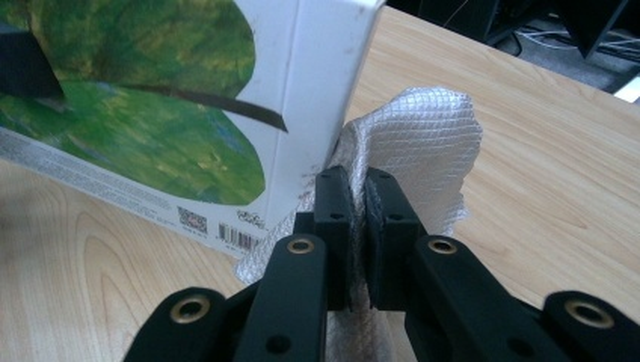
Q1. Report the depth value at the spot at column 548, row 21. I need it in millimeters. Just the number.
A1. 1691

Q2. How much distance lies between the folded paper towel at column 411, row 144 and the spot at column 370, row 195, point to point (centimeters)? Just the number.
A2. 3.4

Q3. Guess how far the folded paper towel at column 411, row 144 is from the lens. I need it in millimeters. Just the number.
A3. 114

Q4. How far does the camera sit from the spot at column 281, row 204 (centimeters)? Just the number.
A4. 11.9

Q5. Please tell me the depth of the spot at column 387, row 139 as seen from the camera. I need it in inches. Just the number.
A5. 4.2

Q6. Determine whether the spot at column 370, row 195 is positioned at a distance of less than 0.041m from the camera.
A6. Nope.

